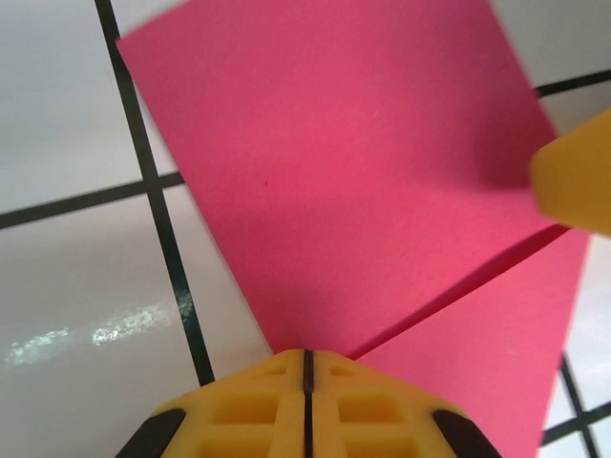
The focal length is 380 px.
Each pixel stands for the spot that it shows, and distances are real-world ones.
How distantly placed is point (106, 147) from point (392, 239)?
8.1cm

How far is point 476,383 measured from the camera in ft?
0.352

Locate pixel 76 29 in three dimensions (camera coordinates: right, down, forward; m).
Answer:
(-0.060, -0.054, 0.099)

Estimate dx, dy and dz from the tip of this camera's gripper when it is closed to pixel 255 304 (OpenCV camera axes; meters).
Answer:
(-0.014, -0.015, 0.006)

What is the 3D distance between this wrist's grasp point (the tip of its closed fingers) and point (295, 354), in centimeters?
1.0

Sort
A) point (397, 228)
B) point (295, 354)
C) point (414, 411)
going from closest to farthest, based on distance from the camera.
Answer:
point (414, 411), point (295, 354), point (397, 228)

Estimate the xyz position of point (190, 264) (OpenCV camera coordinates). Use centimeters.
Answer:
(-2.9, 0.9, 9.8)

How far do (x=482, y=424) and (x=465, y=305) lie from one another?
3.4 centimetres

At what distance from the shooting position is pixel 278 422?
6.1 cm

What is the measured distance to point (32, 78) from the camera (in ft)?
0.316

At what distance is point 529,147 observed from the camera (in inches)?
4.67

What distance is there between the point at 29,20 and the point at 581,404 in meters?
0.189

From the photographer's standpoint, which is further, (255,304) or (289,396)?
(255,304)

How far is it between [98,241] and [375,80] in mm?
89

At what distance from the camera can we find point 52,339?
91 millimetres

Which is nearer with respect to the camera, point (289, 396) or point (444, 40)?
point (289, 396)

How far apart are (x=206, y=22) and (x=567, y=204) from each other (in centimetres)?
10.2

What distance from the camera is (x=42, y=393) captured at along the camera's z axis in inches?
3.52

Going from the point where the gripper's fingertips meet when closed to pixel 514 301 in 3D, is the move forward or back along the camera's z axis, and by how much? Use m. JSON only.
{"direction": "forward", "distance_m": 0.018}

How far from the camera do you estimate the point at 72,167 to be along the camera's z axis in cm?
9.6

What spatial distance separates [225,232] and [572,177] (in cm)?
8.0

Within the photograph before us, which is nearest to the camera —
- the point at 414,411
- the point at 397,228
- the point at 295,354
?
the point at 414,411

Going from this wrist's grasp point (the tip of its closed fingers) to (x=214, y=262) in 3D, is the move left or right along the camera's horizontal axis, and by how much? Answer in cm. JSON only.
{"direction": "left", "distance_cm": 2.5}

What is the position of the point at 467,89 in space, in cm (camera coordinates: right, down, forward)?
(5.1, -4.4, 11.7)

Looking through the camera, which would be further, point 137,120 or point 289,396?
point 137,120

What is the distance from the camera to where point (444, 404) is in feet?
0.215

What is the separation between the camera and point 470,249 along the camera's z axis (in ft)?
0.365
